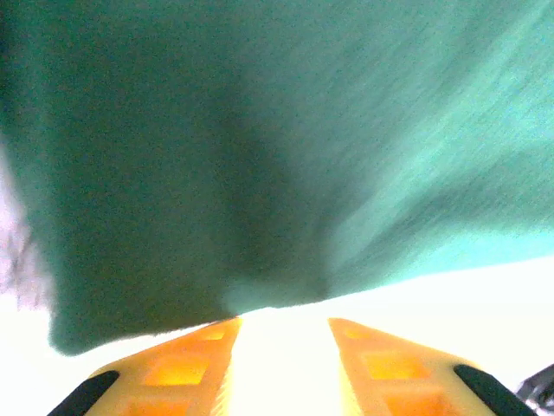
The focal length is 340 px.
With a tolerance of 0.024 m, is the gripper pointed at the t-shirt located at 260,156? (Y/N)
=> N
